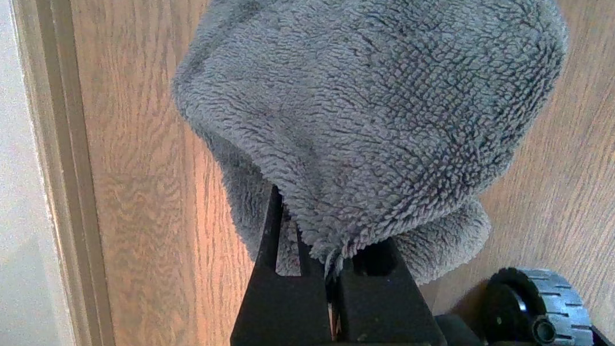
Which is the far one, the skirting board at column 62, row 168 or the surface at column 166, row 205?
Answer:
the surface at column 166, row 205
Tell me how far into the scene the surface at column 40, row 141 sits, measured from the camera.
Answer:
41 centimetres
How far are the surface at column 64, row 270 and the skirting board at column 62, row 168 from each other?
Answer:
14 centimetres
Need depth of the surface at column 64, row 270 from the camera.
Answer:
48 centimetres
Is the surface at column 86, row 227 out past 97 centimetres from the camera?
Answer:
no
